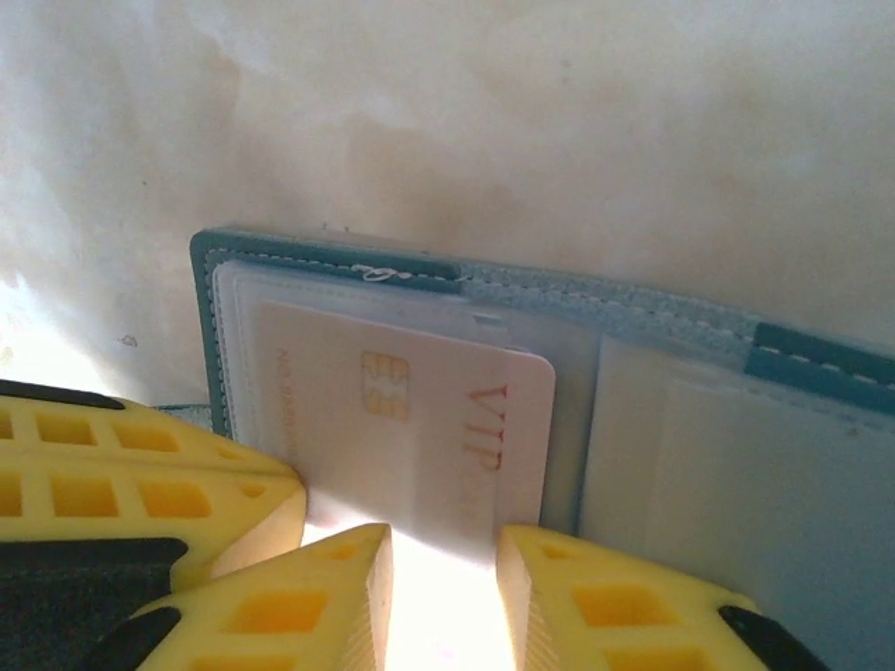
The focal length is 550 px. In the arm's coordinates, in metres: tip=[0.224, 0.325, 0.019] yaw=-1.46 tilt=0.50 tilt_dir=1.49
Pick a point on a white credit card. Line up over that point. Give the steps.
White credit card: at (411, 429)
Spot straight below the gripper: (456, 542)
Offset right in the picture ~ -0.009 m
Offset up in the picture ~ 0.020 m
Picture right, in the arm's axes = (cos(yaw), sin(yaw)) = (cos(-1.46), sin(-1.46)) = (0.111, -0.994)
Picture up, in the arm's axes = (-sin(yaw), cos(yaw)) = (0.994, 0.111)
Move = offset right * picture right + offset up * picture up = -0.009 * (0.111, -0.994) + 0.020 * (0.994, 0.111) = (0.019, 0.011) m
New position = tip + move = (0.224, 0.325) + (0.019, 0.011) = (0.243, 0.336) m
Distance to move = sqrt(0.019**2 + 0.011**2) = 0.022 m
Lined up before the move (within 0.02 m)? 0.022 >= 0.02, so no
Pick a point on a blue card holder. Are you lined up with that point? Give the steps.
Blue card holder: at (722, 436)
Spot straight below the gripper: (456, 542)
Offset right in the picture ~ 0.036 m
Offset up in the picture ~ 0.028 m
Picture right, in the arm's axes = (cos(yaw), sin(yaw)) = (cos(-1.46), sin(-1.46)) = (0.111, -0.994)
Picture up, in the arm's axes = (-sin(yaw), cos(yaw)) = (0.994, 0.111)
Move = offset right * picture right + offset up * picture up = 0.036 * (0.111, -0.994) + 0.028 * (0.994, 0.111) = (0.032, -0.033) m
New position = tip + move = (0.224, 0.325) + (0.032, -0.033) = (0.256, 0.292) m
Distance to move = sqrt(0.032**2 + (-0.033)**2) = 0.046 m
Lined up (within 0.02 m)? 0.046 >= 0.02, so no
